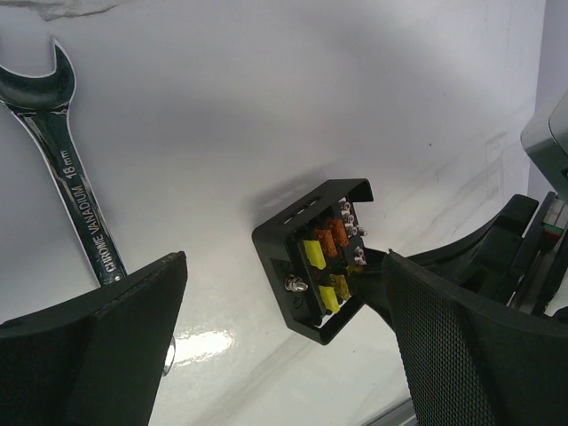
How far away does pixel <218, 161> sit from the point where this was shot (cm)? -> 20.4 cm.
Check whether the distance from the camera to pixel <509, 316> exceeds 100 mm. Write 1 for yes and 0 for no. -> 0
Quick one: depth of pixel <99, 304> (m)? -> 0.088 m.
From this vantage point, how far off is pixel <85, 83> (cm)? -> 15.8 cm.
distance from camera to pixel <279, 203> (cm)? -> 23.5 cm.
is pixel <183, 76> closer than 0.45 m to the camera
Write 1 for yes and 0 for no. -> 1
